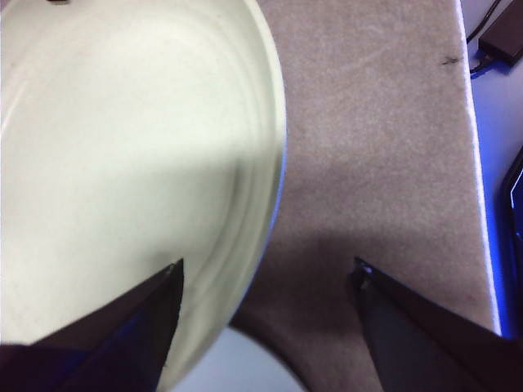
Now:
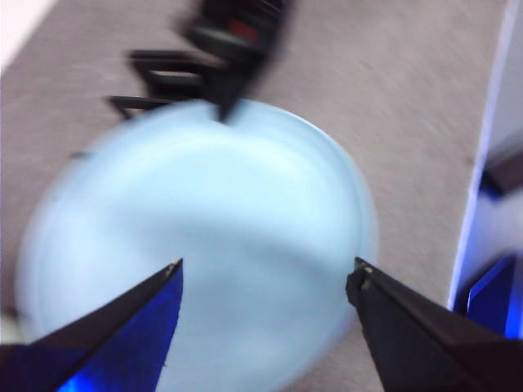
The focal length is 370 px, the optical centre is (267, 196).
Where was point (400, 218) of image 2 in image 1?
[375, 189]
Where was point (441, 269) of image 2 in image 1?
[456, 246]
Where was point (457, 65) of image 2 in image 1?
out of view
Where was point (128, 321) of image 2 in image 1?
on the gripper
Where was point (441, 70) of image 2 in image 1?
out of view
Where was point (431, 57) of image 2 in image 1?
out of view
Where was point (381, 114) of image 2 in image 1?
[306, 45]
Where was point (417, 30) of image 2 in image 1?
out of view
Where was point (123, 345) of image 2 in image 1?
on the gripper
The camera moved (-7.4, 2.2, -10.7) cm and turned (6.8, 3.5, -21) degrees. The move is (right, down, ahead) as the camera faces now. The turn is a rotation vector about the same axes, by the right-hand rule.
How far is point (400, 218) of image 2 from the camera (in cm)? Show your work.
Match in image 1: (375, 189)
Lens distortion: small
Corrected for the turn = (375, 189) rotated by (-6.8, -3.5, 21) degrees = (340, 267)
Parallax in x = 340 - 400 = -60 px
Pixels from centre = 340 - 267 = 73 px
Depth = (focal length * move right - pixels from centre * move ahead) / parallax = (370 * (-7.4) - 73 * (-10.7)) / (-60) = (-2738 - (-781.1)) / (-60) = -1956.9 / (-60) = 32.6 cm
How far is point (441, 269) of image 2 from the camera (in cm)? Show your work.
Match in image 1: (456, 246)
Lens distortion: small
Corrected for the turn = (456, 246) rotated by (-6.8, -3.5, 21) degrees = (396, 350)
Parallax in y = 350 - 269 = 81 px
Pixels from centre = 350 - 196 = 154 px
Depth = (focal length * move down - pixels from centre * move ahead) / parallax = (370 * 2.2 - 154 * (-10.7)) / 81 = (814 - (-1647.8)) / 81 = 2461.8 / 81 = 30.4 cm
